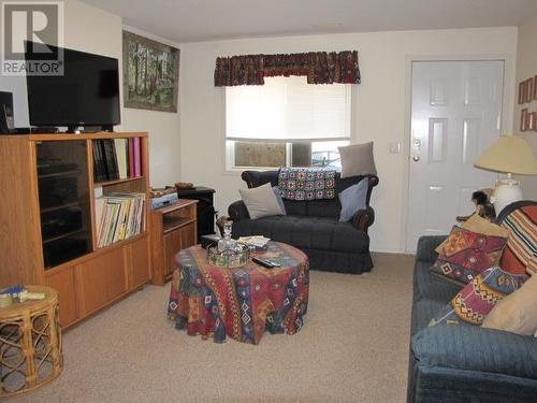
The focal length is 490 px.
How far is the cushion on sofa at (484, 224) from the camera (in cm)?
297.1
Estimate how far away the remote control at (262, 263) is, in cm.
317.6
